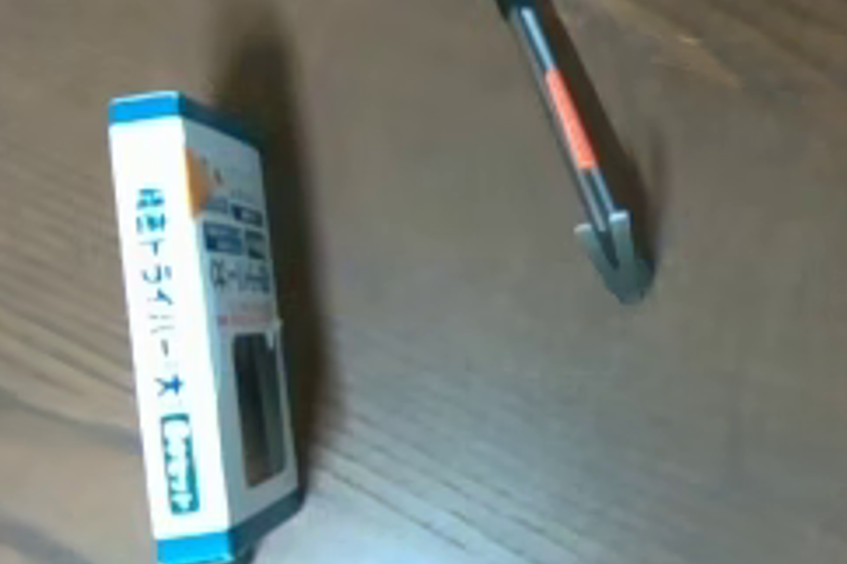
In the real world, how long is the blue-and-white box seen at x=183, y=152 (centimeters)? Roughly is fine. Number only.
13
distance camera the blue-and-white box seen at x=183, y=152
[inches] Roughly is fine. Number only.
13
